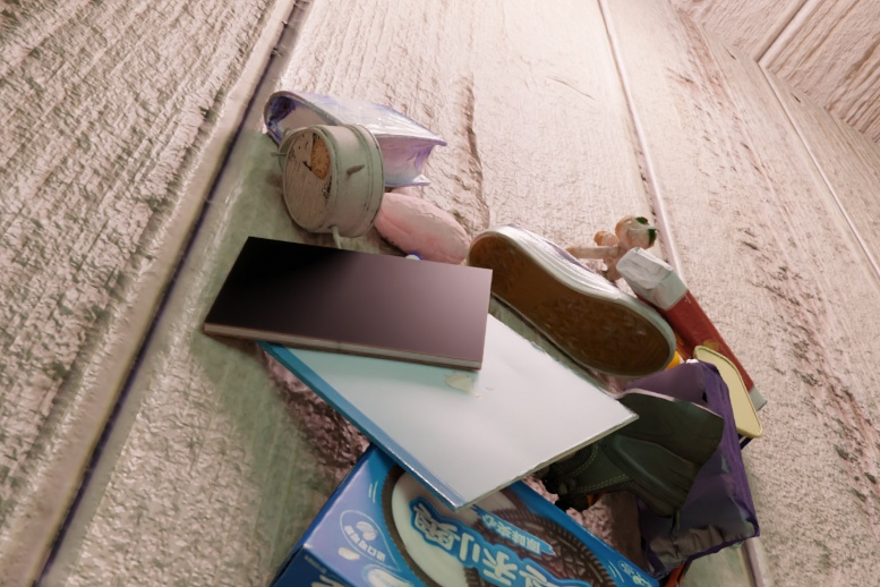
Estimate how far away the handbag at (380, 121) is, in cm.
107.5
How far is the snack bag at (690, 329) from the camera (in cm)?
109.3
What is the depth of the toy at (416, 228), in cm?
103.5
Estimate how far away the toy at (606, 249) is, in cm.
121.1
